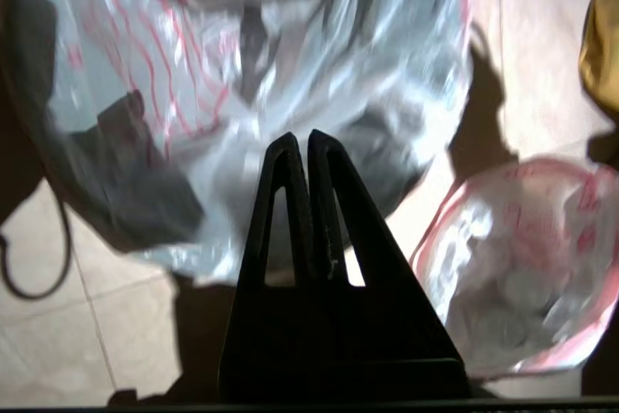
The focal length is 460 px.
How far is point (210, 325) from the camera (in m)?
0.554
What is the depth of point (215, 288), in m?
0.549
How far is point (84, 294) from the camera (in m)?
0.498
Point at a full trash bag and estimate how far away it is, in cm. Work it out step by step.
Pixel: (524, 261)
Endpoints: (503, 164), (553, 371)
Size in pixels = sqrt((553 - 503)^2 + (371 - 164)^2) = 213 px
Physical size ≈ 26.2 cm
Depth = focal length * physical size / size in pixels = 460 * 26.2 / 213 = 56.6 cm
